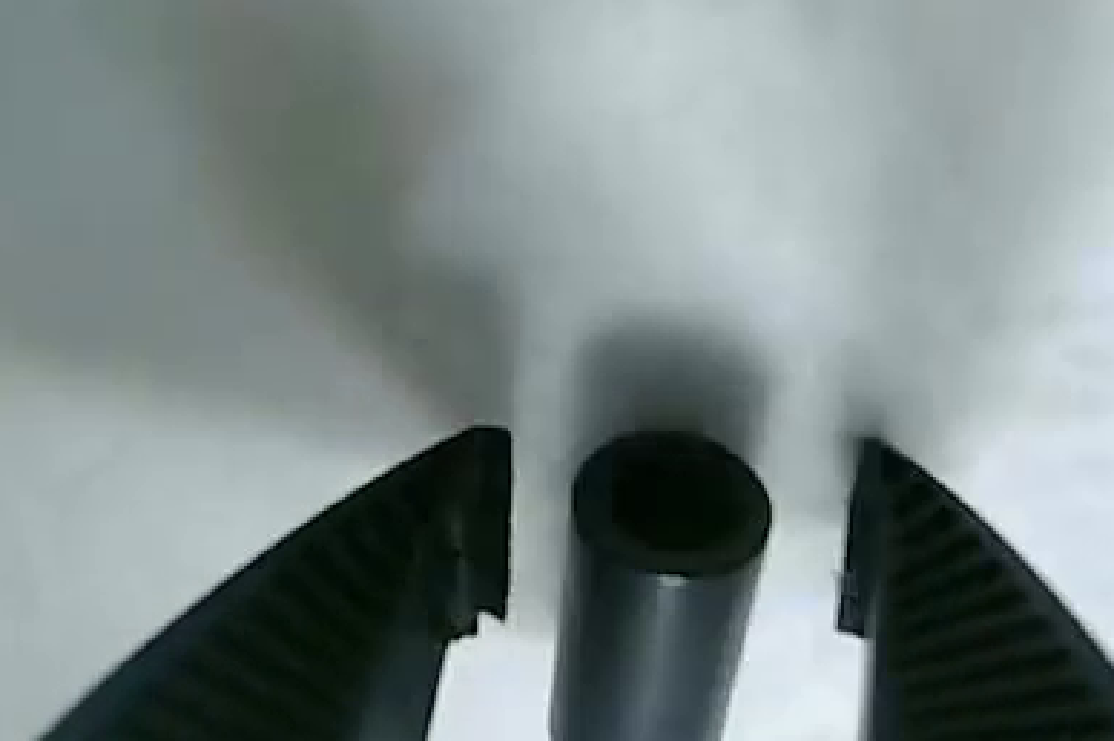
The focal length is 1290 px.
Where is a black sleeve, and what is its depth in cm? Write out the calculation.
Position in the image: (656, 607)
Opposite edges: (560, 607), (748, 626)
Size in the image = √((748 − 560)² + (626 − 607)²) = 189 px
Real size ≈ 1.9 cm
Depth = focal length × real size / size in the image = 1290 × 1.9 / 189 = 13.0 cm
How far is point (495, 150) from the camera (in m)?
0.114
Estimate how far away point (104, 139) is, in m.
0.118
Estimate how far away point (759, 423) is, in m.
0.128
